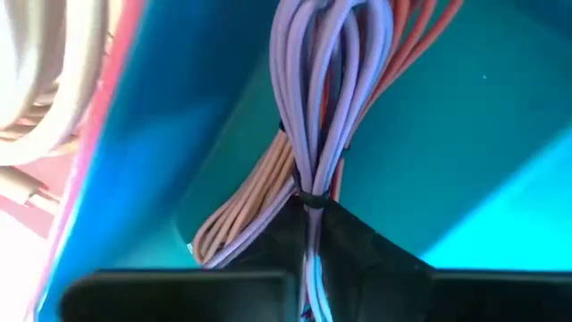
**How do point (230,37) and the blue bin at (447,153) compare, which is closer to the camera? Format: JSON**
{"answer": "point (230,37)"}

**Depth to point (233,78), please. In cm, please. Format: JSON**
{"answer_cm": 10.4}

**Now find how far point (203,143) is from the blue bin at (447,153). In cm, please. Format: JSON**
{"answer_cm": 9.7}

